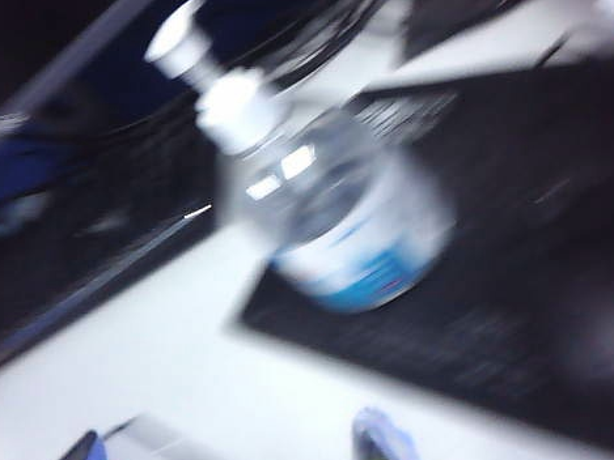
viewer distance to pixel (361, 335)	307 mm
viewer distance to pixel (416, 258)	293 mm
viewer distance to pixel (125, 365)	430 mm
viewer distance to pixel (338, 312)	326 mm
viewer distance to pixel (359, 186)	265 mm
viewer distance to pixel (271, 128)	262 mm
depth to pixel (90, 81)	556 mm
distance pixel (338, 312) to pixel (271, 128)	115 mm
